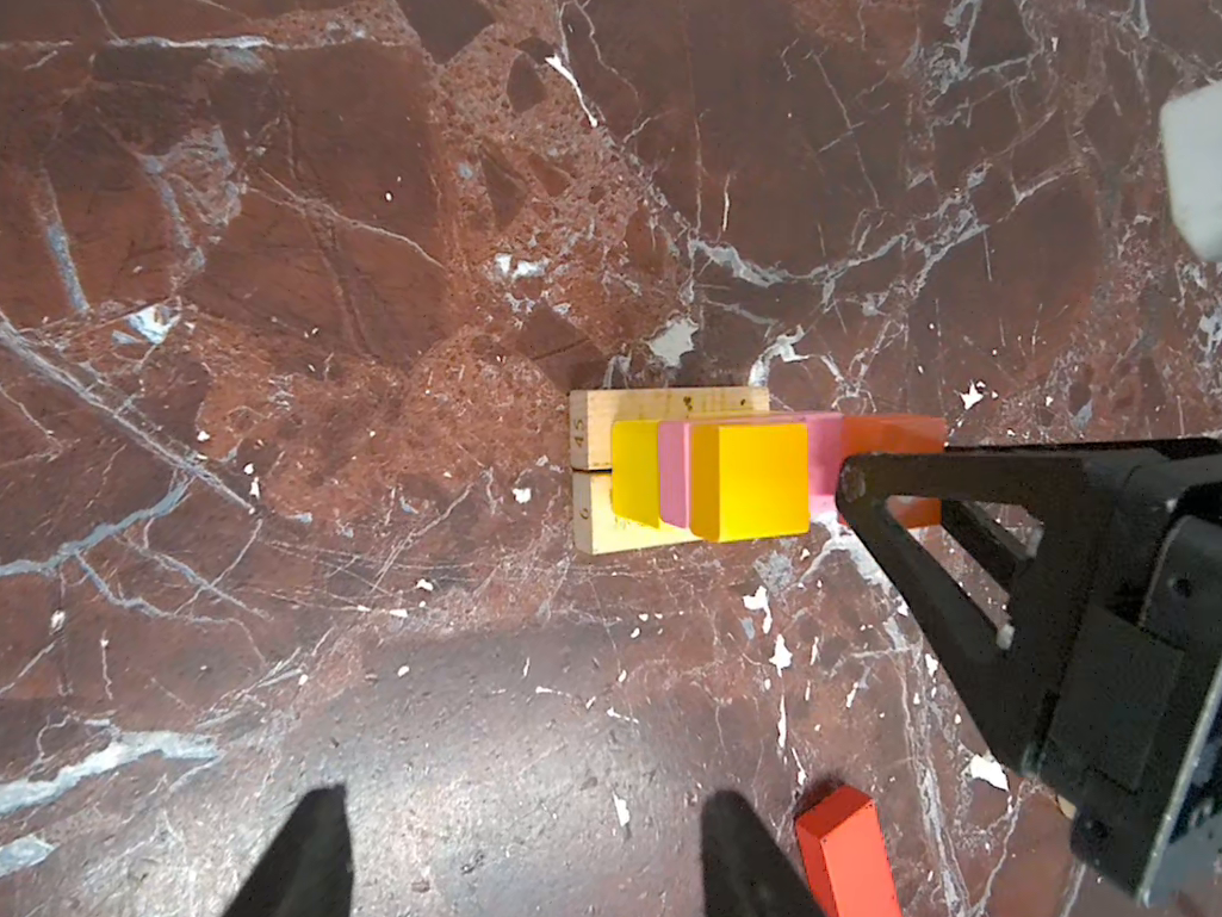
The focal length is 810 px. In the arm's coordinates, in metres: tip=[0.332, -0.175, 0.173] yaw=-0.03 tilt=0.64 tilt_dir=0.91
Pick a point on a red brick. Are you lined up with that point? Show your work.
Red brick: at (849, 879)
Going straight down, the gripper lands at: (308, 586)
Offset right in the image: about 0.202 m
Offset up in the image: about -0.120 m
Image right, in the arm's axes = (cos(yaw), sin(yaw)) = (cos(-0.03), sin(-0.03)) = (1.000, -0.030)
Image up, in the arm's axes = (-sin(yaw), cos(yaw)) = (0.030, 1.000)
Move = offset right * image right + offset up * image up = 0.202 * (1.000, -0.030) + (-0.120) * (0.030, 1.000) = (0.198, -0.126) m
Target = tip + move = (0.332, -0.175) + (0.198, -0.126) = (0.530, -0.301) m
Length of the move = sqrt(0.198^2 + (-0.126)^2) = 0.235 m
Lined up (within 0.02 m)? 0.235 >= 0.02, so no
